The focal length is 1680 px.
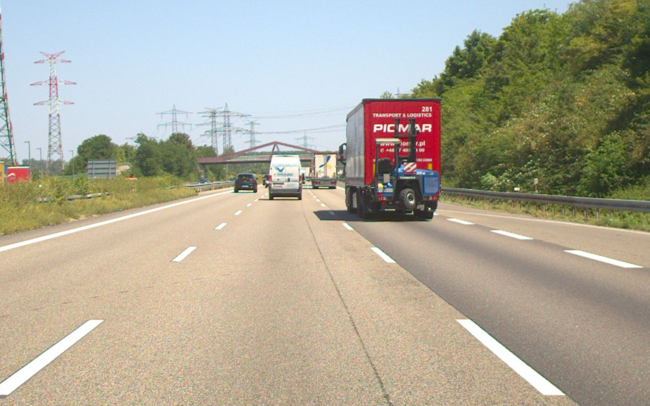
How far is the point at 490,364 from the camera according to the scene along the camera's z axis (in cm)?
1349

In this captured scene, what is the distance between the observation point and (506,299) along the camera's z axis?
20.3 meters

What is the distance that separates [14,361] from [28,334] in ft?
6.96

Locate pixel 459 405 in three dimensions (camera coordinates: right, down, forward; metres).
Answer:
(0.88, 1.31, 11.04)

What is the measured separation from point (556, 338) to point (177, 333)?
3545mm

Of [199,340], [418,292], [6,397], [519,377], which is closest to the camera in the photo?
[6,397]

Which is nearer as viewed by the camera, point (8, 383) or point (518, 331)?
point (8, 383)

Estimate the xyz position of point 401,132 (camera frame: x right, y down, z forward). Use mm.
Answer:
(2481, -2262, 54654)

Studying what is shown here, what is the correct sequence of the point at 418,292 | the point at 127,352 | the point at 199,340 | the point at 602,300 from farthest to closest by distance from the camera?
the point at 418,292 > the point at 602,300 > the point at 199,340 > the point at 127,352

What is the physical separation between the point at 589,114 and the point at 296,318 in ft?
193

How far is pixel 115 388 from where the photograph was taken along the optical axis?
11887mm

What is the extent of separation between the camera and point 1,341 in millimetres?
15044

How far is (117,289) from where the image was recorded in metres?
21.9

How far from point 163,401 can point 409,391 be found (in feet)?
5.71

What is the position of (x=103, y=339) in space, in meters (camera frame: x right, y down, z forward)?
(-2.02, 1.24, 15.33)

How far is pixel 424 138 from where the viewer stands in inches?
2152

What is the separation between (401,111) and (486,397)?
1710 inches

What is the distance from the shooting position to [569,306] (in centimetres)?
1929

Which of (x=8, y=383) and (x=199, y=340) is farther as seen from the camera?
(x=199, y=340)

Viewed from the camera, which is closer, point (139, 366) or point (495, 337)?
point (139, 366)

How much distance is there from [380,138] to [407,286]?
31.5m

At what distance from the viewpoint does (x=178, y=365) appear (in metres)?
13.3

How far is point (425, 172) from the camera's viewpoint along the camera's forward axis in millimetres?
53376
